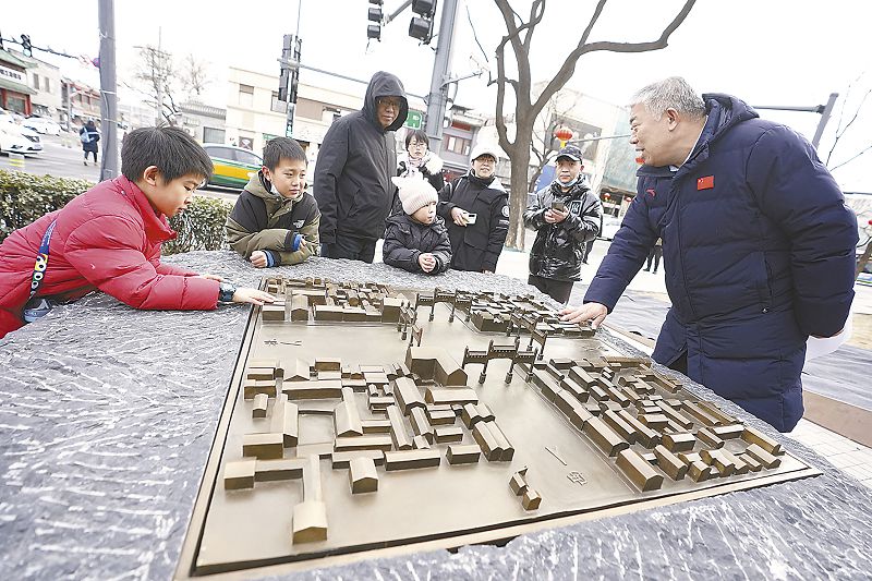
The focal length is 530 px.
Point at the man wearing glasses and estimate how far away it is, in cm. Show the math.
Pixel: (360, 171)
Edges: (338, 256), (382, 71)
Size in the image = sqrt((382 - 338)^2 + (256 - 71)^2) = 190 px
Physical size ≈ 94.6 cm
Depth = focal length * physical size / size in the image = 530 * 94.6 / 190 = 263.9 cm
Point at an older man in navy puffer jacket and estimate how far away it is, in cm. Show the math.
Pixel: (734, 247)
Edges: (685, 81), (786, 431)
Size in the image = sqrt((786 - 685)^2 + (431 - 81)^2) = 364 px
Physical size ≈ 107.0 cm
Depth = focal length * physical size / size in the image = 530 * 107.0 / 364 = 155.8 cm
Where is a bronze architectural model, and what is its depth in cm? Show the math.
Pixel: (446, 426)
Edges: (215, 444), (812, 470)
Size in the image = sqrt((812 - 215)^2 + (470 - 444)^2) = 598 px
Physical size ≈ 127.9 cm
Depth = focal length * physical size / size in the image = 530 * 127.9 / 598 = 113.4 cm
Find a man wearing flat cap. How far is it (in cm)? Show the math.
Pixel: (561, 227)
Edges: (552, 298), (574, 146)
Size in the image = sqrt((574 - 552)^2 + (298 - 146)^2) = 154 px
Physical size ≈ 88.8 cm
Depth = focal length * physical size / size in the image = 530 * 88.8 / 154 = 305.6 cm
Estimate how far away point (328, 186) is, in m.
2.53
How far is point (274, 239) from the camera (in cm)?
218.7
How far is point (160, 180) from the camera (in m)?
1.54
